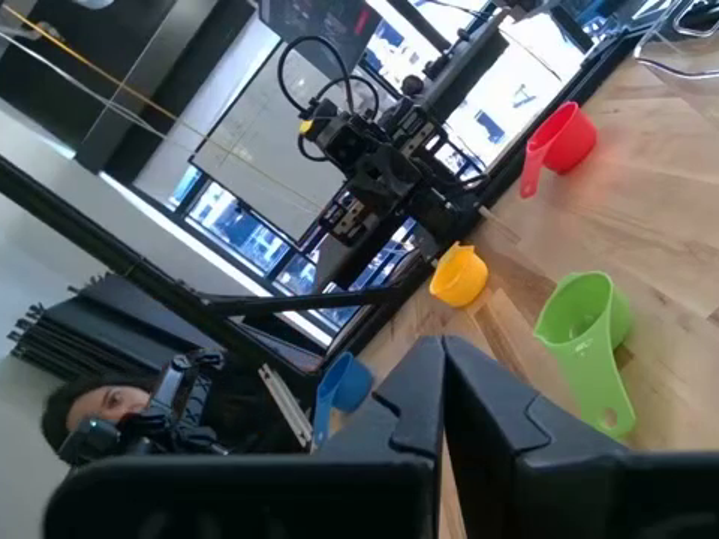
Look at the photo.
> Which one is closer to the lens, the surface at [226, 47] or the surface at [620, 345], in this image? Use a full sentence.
Between the surface at [620, 345] and the surface at [226, 47], the nearer to the camera turns out to be the surface at [620, 345].
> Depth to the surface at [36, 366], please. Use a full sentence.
In this image, the depth of the surface at [36, 366] is roughly 2.821 m.
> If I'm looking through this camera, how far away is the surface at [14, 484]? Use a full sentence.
From the viewpoint of this photo, the surface at [14, 484] is 2.533 m away.
